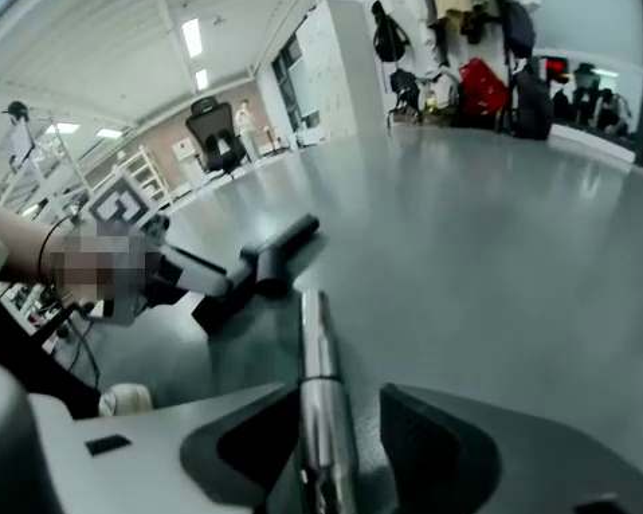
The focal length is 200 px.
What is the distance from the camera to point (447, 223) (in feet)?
1.152

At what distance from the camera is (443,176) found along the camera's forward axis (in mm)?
537

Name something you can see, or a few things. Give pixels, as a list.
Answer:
- wand (314, 400)

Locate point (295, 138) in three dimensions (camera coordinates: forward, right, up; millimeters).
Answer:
(4901, -675, 3031)

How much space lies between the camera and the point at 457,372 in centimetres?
15.6

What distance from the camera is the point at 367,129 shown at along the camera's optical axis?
225.4 centimetres

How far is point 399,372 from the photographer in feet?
0.583

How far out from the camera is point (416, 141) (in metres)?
1.031

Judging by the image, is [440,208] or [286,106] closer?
[440,208]

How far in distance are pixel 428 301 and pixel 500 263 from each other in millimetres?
145

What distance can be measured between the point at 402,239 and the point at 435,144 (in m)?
0.898

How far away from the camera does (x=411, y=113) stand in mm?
1648

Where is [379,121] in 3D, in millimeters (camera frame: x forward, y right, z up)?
(2251, 680, 1702)

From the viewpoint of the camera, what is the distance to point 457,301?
8.61 inches

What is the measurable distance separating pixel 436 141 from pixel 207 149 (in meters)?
2.279

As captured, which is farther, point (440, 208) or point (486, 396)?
point (440, 208)

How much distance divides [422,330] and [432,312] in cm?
3.1

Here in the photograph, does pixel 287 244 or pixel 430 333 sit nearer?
pixel 430 333
